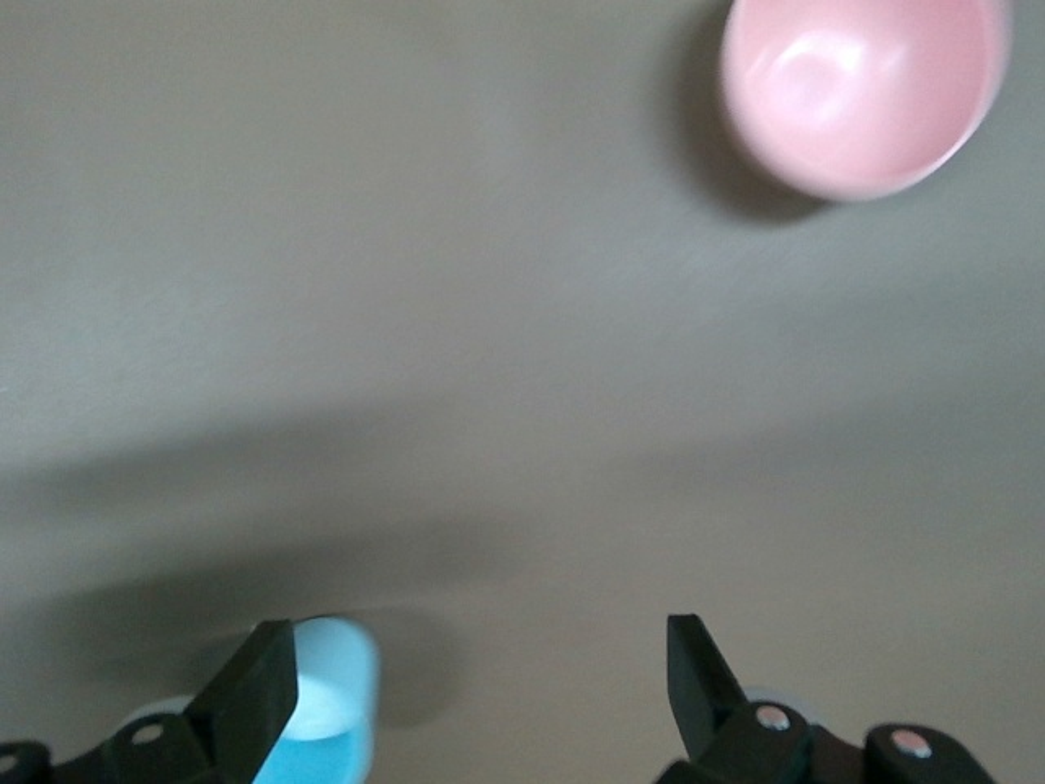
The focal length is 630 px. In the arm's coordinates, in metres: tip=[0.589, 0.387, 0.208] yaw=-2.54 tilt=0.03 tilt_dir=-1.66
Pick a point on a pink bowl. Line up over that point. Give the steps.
Pink bowl: pixel (851, 97)
Where the gripper would land: (498, 463)
Error right in the picture ≈ 0.196 m
Error up in the picture ≈ 0.200 m
Picture right, in the arm's axes = (cos(yaw), sin(yaw)) = (cos(-2.54), sin(-2.54)) = (-0.824, -0.566)
Picture up, in the arm's axes = (-sin(yaw), cos(yaw)) = (0.566, -0.824)
Move = error right · picture right + error up · picture up = 0.196 · (-0.824, -0.566) + 0.200 · (0.566, -0.824) = (-0.048, -0.276) m
New position = tip + move = (0.589, 0.387) + (-0.048, -0.276) = (0.541, 0.111) m
Length of the move = √((-0.048)² + (-0.276)²) = 0.280 m
Lined up already (within 0.02 m)? 0.280 ≥ 0.02, so no
